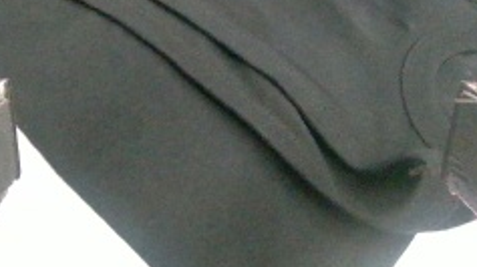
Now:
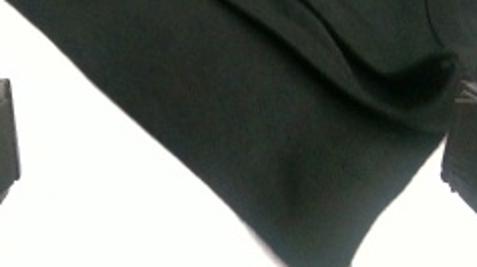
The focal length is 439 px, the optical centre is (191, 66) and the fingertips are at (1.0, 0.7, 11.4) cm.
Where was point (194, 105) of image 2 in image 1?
[164, 203]
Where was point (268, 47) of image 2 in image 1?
[241, 136]
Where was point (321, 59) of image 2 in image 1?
[293, 151]
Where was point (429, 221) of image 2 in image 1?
out of view
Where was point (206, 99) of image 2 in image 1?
[176, 196]
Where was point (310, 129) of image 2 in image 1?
[281, 230]
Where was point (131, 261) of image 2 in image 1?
out of view
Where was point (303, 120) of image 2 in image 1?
[273, 219]
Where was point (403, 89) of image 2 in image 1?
[376, 184]
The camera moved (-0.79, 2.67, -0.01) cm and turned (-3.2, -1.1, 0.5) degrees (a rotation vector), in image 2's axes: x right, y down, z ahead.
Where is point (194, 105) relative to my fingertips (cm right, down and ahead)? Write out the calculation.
Match in image 1: (164, 203)
Lens distortion: small
Without the rotation = (164, 203) rotated by (3.2, 1.1, -0.5) degrees = (174, 177)
Parallax in y = 177 - 105 = 72 px
Pixels from centre = 177 - 66 = 111 px
Depth = (focal length · move down - pixels from centre · move ahead) / parallax = (439 · 2.67 - 111 · (-0.01)) / 72 = (1172.13 - (-1.11)) / 72 = 1173.24 / 72 = 16.3 cm
Right of the camera = (x - centre x) · depth / focal length = (194 - 191) · 16.3 / 439 = 0.1 cm
Down from the camera = (y - centre y) · depth / focal length = (105 - 66) · 16.3 / 439 = 1.4 cm
Offset = (right, down, depth) - fingertips = (0.1, 1.4, 16.3) - (1.0, 0.7, 11.4) = (-0.9, 0.7, 4.9) cm
Between the fingers? no
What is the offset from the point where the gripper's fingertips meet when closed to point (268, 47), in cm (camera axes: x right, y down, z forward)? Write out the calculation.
Match in image 1: (241, 136)
Lens distortion: small
Without the rotation = (241, 136) rotated by (3.2, 1.1, -0.5) degrees = (250, 111)
Parallax in y = 111 - 47 = 64 px
Pixels from centre = 111 - 66 = 45 px
Depth = (focal length · move down - pixels from centre · move ahead) / parallax = (439 · 2.67 - 45 · (-0.01)) / 64 = (1172.13 - (-0.45)) / 64 = 1172.58 / 64 = 18.3 cm
Right of the camera = (x - centre x) · depth / focal length = (268 - 191) · 18.3 / 439 = 3.2 cm
Down from the camera = (y - centre y) · depth / focal length = (47 - 66) · 18.3 / 439 = -0.8 cm
Offset = (right, down, depth) - fingertips = (3.2, -0.8, 18.3) - (1.0, 0.7, 11.4) = (2.2, -1.5, 6.9) cm
Between the fingers? no
